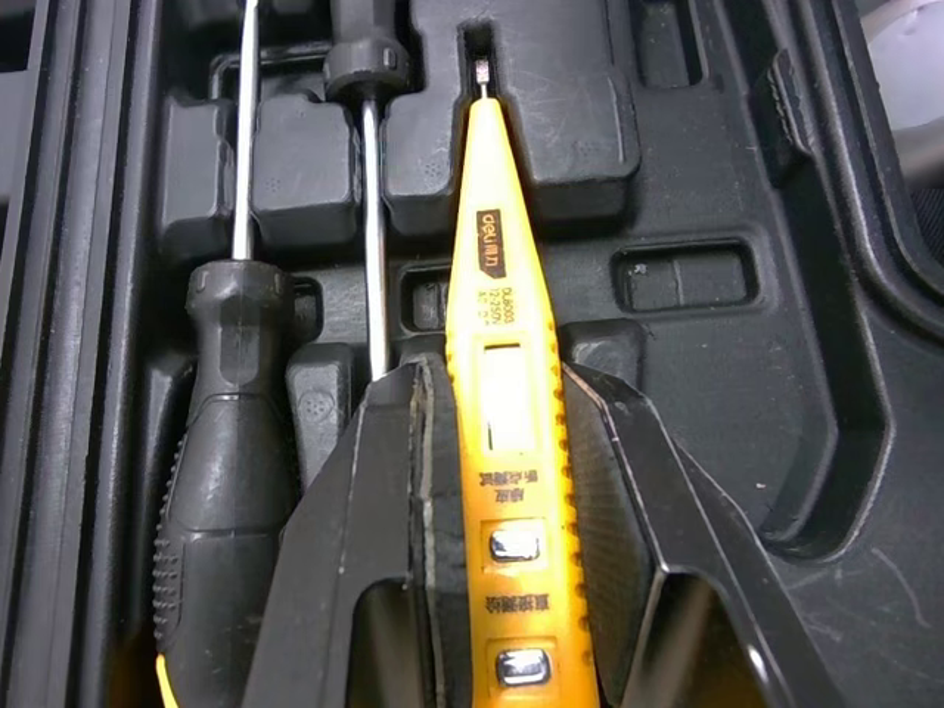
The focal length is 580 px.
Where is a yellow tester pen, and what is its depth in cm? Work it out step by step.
Location: (494, 264)
Opposite edges: (455, 390), (561, 382)
Apparent span = √((561 − 455)² + (390 − 382)²) = 106 px
Physical span ≈ 1.7 cm
Depth = focal length × physical span / apparent span = 580 × 1.7 / 106 = 9.3 cm
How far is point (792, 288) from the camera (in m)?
0.107
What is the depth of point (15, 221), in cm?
10.2
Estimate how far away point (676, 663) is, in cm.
6.2
